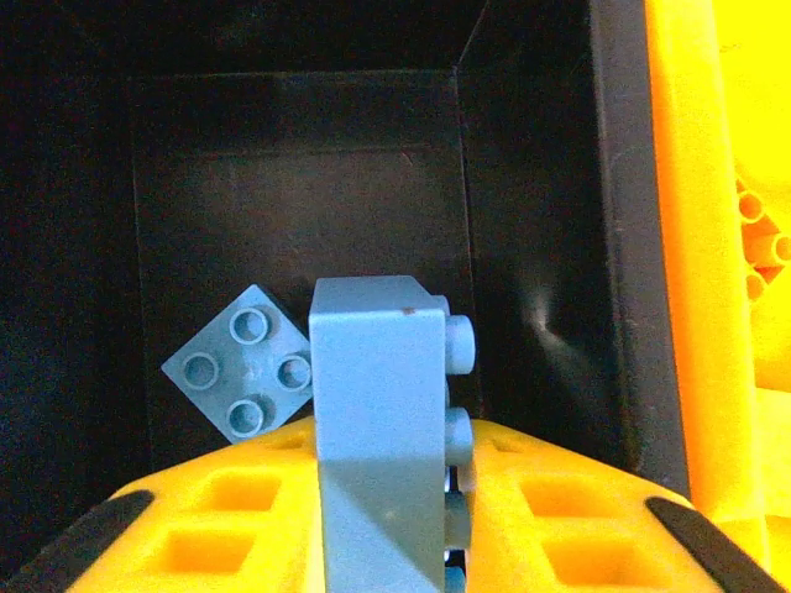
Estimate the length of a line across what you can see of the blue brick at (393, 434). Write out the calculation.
Physical size ≈ 2.5 cm
Endpoints: (317, 434), (471, 434)
Size in pixels = 471 − 317 = 154 px
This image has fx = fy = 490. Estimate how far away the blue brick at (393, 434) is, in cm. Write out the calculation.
Distance from the camera = focal length × physical size / size in pixels = 490 × 2.5 / 154 = 8.0 cm
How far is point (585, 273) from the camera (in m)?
0.085
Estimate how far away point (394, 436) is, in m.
0.075
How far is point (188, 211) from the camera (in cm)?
13.8
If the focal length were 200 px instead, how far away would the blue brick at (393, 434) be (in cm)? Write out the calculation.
Distance from the camera = focal length × physical size / size in pixels = 200 × 2.5 / 154 = 3.2 cm
